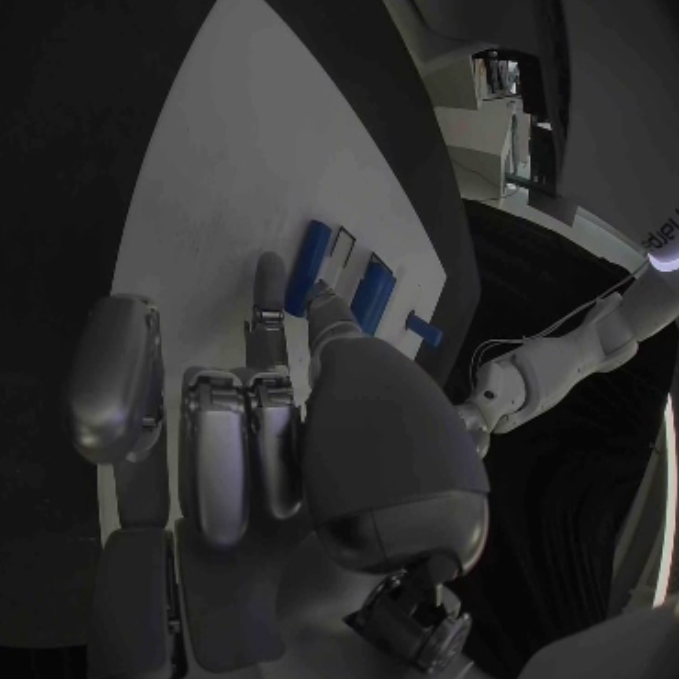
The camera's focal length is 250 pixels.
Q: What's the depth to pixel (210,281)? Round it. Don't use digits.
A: eleven centimetres
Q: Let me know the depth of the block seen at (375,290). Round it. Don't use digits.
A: eighteen centimetres
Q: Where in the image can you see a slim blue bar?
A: (312,265)
